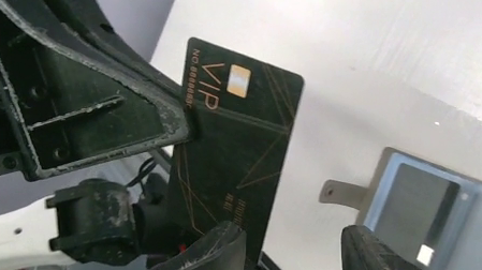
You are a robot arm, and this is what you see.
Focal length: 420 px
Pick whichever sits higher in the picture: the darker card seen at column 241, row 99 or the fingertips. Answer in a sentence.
The darker card seen at column 241, row 99 is higher in the picture.

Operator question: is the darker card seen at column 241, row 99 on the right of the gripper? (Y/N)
N.

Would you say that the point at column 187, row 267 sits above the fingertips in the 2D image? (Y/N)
N.

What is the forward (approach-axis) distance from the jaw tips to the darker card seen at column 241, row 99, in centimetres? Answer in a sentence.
The along-axis distance from the fingertips to the darker card seen at column 241, row 99 works out to 4.5 cm.

